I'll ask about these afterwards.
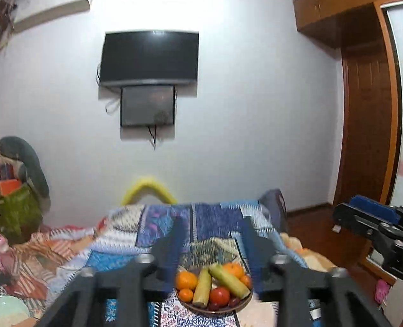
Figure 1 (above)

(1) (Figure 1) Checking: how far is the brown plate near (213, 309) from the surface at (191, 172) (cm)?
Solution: approx. 125.0 centimeters
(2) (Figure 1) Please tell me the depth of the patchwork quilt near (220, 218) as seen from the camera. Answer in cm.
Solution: approx. 76.0 centimeters
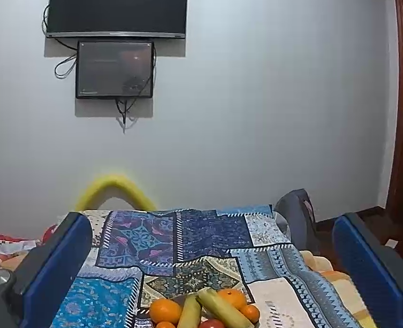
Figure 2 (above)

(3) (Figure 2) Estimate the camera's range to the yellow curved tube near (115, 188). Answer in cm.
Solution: approx. 152.5 centimeters
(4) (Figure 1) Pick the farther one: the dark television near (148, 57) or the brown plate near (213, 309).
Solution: the dark television
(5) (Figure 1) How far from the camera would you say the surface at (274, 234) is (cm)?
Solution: approx. 66.9 centimeters
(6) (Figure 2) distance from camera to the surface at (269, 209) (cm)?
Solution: approx. 95.6 centimeters
